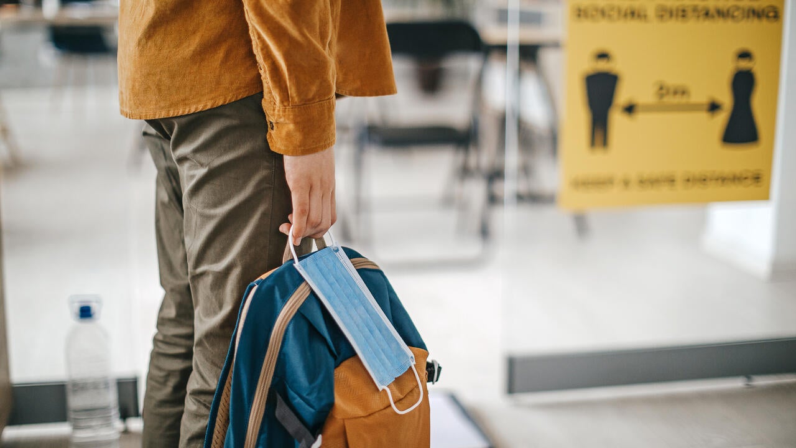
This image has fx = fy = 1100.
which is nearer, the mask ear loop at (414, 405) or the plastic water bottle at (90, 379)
mask ear loop
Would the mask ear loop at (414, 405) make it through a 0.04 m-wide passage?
no
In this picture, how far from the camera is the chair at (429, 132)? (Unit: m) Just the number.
3.50
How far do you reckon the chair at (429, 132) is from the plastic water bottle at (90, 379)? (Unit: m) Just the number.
1.62
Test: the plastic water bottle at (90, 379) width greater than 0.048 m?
yes
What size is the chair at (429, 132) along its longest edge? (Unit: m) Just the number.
0.71
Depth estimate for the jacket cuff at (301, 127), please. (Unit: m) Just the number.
1.41
